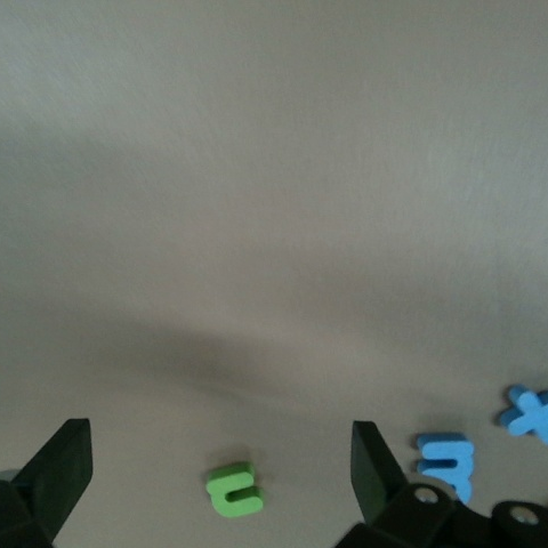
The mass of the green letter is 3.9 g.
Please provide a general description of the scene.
A few brightly coloured, letter-like pieces, one green and the others blue, lie on a plain greyish surface. Dark gripper fingers extend into view from the bottom of the photo. Most of the surface is empty, with soft shadows and reflections across it.
How wide is the small green letter @ (x=235, y=489) from the gripper's point of view? Roughly is fine.
2 cm, roughly.
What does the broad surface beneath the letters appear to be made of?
It appears to be made of smooth metal with a brushed finish.
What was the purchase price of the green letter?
The photo cannot tell.
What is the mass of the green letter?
3.9 g
